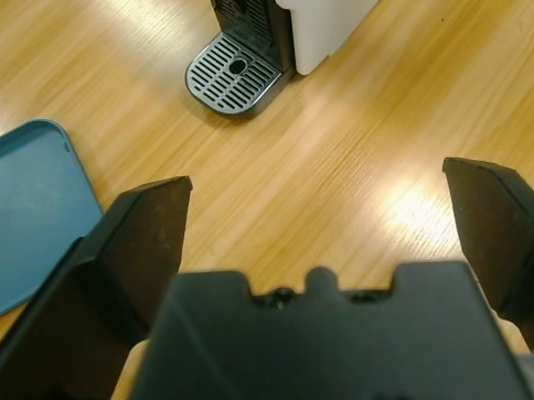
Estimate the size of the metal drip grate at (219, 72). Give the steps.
Actual span: about 8.1 cm
Edge pixels: (197, 57), (259, 99)
Span in pixels = sqrt((259 - 197)^2 + (99 - 57)^2) = 75 px
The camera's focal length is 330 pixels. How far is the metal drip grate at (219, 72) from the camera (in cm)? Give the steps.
Depth = focal length * actual span / span in pixels = 330 * 8.1 / 75 = 35.6 cm
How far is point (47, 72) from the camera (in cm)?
36.4
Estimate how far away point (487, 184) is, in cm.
9.5
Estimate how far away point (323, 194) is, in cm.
32.9
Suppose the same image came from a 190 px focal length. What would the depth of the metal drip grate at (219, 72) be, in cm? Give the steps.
Depth = focal length * actual span / span in pixels = 190 * 8.1 / 75 = 20.5 cm
